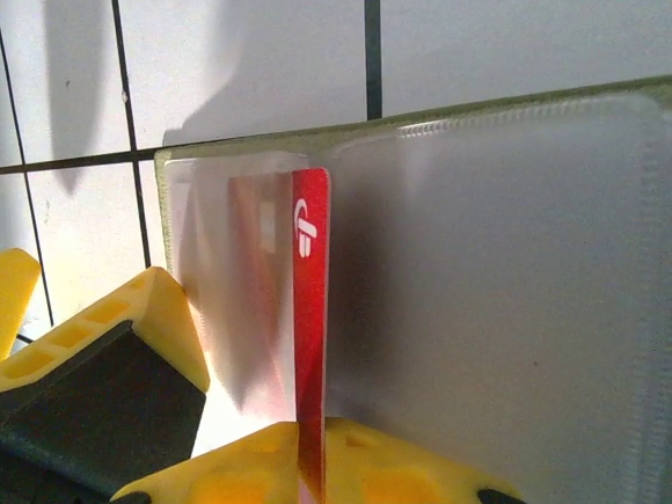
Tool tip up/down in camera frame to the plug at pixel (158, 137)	no plug in view
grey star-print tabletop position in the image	not in the image
